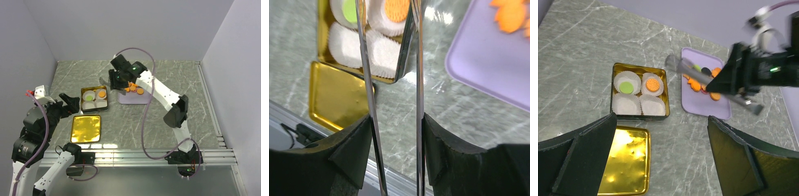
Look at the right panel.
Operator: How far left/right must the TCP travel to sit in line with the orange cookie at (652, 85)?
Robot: Left 1.9 inches
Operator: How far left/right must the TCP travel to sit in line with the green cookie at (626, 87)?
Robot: Left 5.1 inches
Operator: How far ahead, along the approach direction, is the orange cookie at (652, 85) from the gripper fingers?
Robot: 11.8 inches
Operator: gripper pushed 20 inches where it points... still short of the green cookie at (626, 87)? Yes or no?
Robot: No
